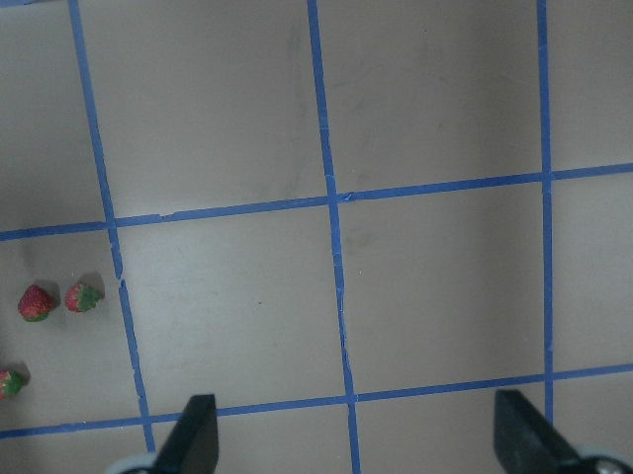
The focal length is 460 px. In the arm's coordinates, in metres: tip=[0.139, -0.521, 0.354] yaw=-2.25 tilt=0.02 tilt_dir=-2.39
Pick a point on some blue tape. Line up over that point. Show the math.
Blue tape: at (93, 111)
Spot straight below the gripper: (324, 256)
Offset right in the picture ~ -0.239 m
Offset up in the picture ~ 0.162 m
Picture right, in the arm's axes = (cos(yaw), sin(yaw)) = (cos(-2.25), sin(-2.25)) = (-0.628, -0.778)
Picture up, in the arm's axes = (-sin(yaw), cos(yaw)) = (0.778, -0.628)
Move = offset right * picture right + offset up * picture up = -0.239 * (-0.628, -0.778) + 0.162 * (0.778, -0.628) = (0.276, 0.084) m
Goal = tip + move = (0.139, -0.521) + (0.276, 0.084) = (0.415, -0.437) m
Length of the move = sqrt(0.276**2 + 0.084**2) = 0.288 m
Lined up before moving (within 0.02 m)? 0.288 >= 0.02, so no
